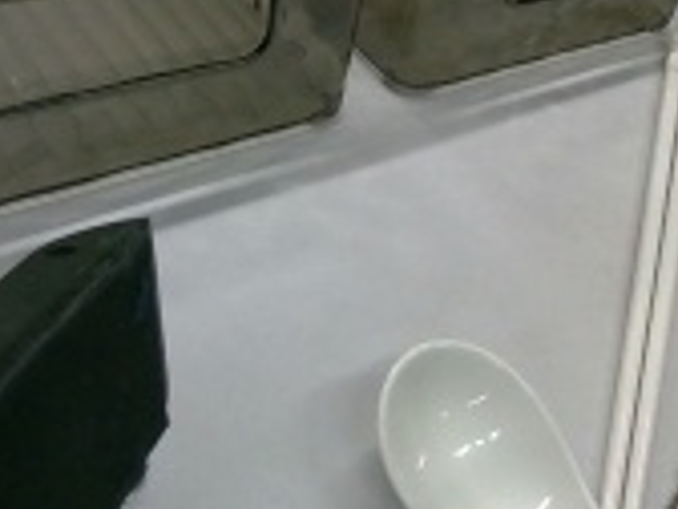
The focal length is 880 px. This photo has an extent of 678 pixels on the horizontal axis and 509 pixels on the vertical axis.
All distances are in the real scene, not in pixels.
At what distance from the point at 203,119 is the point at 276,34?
0.104ft

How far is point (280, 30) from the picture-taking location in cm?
24.2

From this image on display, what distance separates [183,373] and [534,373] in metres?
0.087

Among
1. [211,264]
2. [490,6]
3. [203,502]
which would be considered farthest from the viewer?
[490,6]

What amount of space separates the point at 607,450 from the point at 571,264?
62 millimetres

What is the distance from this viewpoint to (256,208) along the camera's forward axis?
251 millimetres

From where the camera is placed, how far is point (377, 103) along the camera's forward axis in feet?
0.963

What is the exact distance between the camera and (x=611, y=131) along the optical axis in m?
0.302

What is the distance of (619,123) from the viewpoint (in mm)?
307

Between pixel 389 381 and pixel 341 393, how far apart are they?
0.086ft

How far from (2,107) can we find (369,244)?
0.098 metres

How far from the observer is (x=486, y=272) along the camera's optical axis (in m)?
0.246

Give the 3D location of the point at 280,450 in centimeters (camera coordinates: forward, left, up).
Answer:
(19.9, 1.2, -4.3)

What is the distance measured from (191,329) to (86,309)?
0.474 ft

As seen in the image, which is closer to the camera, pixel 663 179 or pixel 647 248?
pixel 647 248

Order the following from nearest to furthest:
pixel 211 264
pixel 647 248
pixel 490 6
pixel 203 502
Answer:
1. pixel 203 502
2. pixel 211 264
3. pixel 647 248
4. pixel 490 6

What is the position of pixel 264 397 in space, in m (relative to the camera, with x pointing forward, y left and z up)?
(0.208, 0.016, -0.033)

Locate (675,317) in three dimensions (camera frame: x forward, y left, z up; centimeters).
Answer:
(24.4, -9.7, -1.8)

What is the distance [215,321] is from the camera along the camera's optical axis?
0.727ft

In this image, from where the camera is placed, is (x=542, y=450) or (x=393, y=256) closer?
(x=542, y=450)

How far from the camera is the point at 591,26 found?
32.5 cm

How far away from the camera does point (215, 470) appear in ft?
0.636

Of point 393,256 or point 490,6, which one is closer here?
point 393,256
